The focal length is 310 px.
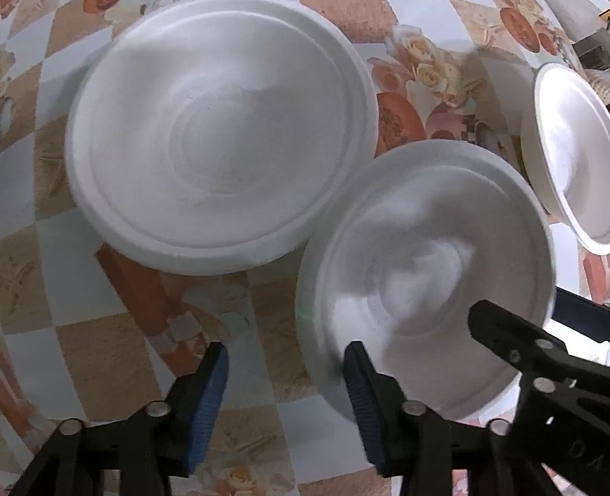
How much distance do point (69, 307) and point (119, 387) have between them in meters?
0.055

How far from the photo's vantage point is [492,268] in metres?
0.143

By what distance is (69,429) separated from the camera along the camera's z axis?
0.174ft

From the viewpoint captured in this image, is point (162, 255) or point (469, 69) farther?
point (469, 69)

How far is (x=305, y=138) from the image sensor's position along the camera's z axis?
13.9 cm

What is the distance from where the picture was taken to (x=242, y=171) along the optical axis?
0.146m

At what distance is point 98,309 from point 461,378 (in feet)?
0.646

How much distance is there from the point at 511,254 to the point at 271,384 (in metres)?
0.144

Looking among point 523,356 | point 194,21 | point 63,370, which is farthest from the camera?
point 63,370

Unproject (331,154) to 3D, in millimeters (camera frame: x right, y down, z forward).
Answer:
(11, -39, 122)

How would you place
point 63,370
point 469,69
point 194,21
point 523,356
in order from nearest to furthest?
point 523,356 → point 194,21 → point 63,370 → point 469,69

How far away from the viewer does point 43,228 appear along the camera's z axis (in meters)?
0.133

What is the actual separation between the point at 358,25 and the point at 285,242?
6.04 inches

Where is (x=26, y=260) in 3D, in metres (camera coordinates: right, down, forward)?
(-0.171, 0.003, 0.131)

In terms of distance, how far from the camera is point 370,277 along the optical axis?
0.149m

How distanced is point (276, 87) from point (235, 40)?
1.30 inches

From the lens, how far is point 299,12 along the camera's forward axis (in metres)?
0.106

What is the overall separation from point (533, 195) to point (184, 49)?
18.0 centimetres

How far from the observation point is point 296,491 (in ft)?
0.492

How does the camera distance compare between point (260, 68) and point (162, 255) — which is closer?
point (162, 255)

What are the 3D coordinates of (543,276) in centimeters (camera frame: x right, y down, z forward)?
(12.0, 1.1, 11.9)

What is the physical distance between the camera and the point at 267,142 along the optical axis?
0.479ft

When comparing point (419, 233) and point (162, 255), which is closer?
point (162, 255)
